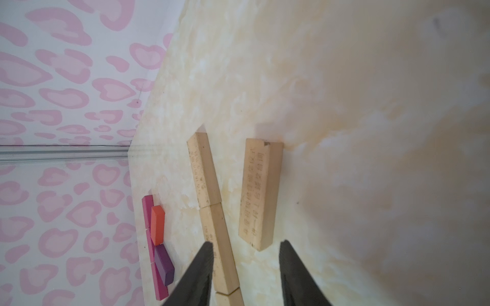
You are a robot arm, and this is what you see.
Operator: Estimate how far from the lens the single wooden block seen at 261,193 is.
Robot: 12.1 centimeters
Operator: distance from camera to the purple block seen at 164,267?
Robot: 28.5 centimeters
Operator: What is the longest measurement of the single wooden block seen at 261,193?
Robot: 7.5 centimeters
